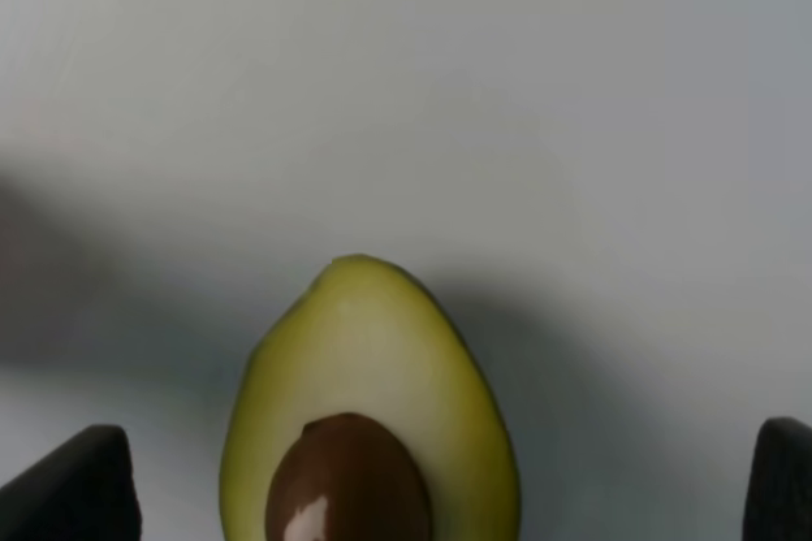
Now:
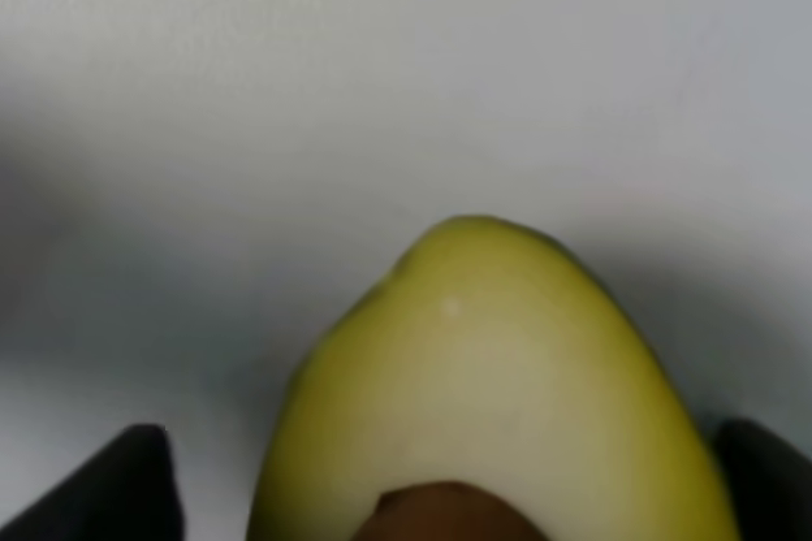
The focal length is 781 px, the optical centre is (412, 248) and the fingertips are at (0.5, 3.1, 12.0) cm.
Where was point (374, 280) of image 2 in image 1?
[299, 294]
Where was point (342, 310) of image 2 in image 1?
[281, 313]
